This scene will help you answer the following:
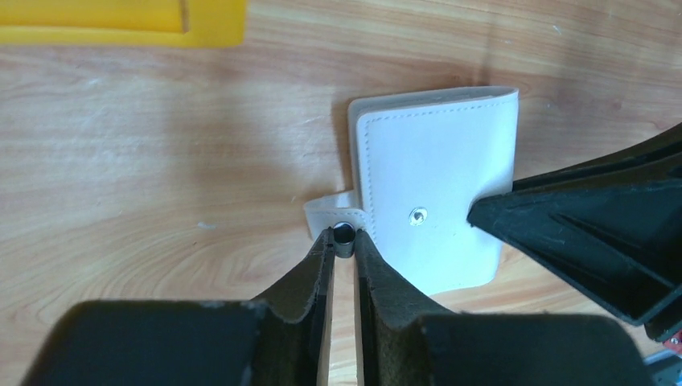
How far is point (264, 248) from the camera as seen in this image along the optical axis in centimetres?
15.7

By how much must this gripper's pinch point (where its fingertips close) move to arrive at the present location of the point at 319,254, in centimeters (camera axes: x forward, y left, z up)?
(-3.8, 0.7, -0.1)

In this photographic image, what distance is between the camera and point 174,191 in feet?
0.441

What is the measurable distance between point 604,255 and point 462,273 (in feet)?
0.209

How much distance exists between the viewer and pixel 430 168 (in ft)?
0.507

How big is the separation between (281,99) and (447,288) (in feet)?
0.420

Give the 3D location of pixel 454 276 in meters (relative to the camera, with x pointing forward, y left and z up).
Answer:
(0.184, -0.057, -0.042)

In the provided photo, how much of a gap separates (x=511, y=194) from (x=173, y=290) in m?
0.157

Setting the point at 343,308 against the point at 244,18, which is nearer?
the point at 244,18

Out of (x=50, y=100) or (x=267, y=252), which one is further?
(x=267, y=252)

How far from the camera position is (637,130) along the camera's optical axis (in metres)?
0.239

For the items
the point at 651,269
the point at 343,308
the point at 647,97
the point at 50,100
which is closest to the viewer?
the point at 50,100

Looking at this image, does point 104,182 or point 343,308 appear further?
point 343,308

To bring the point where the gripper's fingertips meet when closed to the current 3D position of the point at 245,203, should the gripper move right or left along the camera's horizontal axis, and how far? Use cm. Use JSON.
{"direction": "left", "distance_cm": 4.1}

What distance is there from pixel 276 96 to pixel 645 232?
0.157m

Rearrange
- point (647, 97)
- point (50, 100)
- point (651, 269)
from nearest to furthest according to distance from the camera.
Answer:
point (50, 100), point (651, 269), point (647, 97)

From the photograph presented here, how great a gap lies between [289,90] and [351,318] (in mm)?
125

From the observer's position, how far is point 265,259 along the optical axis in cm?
15.9

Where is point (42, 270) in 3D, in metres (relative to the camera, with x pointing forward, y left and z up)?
(0.125, 0.111, -0.027)

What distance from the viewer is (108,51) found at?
112 mm

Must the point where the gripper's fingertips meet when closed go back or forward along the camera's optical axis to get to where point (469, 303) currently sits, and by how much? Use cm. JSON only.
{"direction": "forward", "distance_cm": 7.9}

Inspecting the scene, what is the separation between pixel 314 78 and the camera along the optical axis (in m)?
0.141

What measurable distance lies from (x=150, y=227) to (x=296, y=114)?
7.3cm

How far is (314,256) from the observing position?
0.364ft

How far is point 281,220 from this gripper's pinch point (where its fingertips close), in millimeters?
29

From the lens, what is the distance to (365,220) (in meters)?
0.156

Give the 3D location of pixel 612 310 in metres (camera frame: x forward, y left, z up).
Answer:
(0.148, -0.114, -0.049)
